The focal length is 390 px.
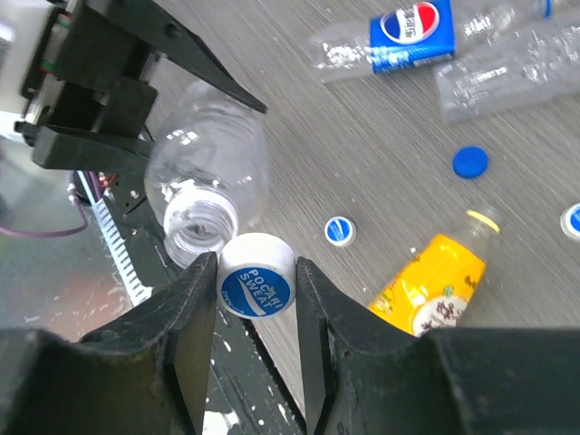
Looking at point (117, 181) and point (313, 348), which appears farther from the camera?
point (117, 181)

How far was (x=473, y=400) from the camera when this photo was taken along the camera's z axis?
1.24 inches

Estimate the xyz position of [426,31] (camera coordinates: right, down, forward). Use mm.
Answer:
(129, -178, 381)

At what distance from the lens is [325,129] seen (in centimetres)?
45.5

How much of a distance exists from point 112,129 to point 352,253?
0.266 m

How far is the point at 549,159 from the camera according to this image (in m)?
0.369

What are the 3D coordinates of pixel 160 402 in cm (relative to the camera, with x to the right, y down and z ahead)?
(-2.3, 3.2, 6.7)

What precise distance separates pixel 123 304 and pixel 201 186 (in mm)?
405

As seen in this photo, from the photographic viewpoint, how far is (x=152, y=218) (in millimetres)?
519

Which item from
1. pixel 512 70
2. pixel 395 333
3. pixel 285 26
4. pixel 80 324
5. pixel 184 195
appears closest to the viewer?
pixel 395 333

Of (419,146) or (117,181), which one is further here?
(117,181)

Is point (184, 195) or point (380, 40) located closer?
point (184, 195)

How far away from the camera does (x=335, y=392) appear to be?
0.220 feet

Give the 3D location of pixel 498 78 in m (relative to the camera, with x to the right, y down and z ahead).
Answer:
(0.181, -0.121, 0.351)

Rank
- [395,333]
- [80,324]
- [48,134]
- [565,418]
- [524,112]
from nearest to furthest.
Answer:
1. [565,418]
2. [395,333]
3. [48,134]
4. [524,112]
5. [80,324]

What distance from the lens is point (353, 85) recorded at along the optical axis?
0.451 meters

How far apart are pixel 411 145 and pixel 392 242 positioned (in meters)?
0.103

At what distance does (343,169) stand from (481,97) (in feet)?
0.486

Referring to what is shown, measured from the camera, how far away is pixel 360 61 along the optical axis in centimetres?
40.7

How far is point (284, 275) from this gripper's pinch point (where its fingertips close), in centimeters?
1.7

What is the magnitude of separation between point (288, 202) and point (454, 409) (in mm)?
424

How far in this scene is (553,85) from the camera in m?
0.344

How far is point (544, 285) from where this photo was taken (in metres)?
0.354

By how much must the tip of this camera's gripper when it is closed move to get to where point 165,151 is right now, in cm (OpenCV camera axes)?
(-5.1, -5.1, 5.0)

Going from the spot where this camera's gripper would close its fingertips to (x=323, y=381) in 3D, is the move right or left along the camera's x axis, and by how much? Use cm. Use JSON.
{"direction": "right", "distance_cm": 2.0}

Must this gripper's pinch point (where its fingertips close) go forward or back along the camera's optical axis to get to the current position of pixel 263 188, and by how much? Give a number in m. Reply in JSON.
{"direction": "forward", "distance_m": 0.064}

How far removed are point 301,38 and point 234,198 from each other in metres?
0.374
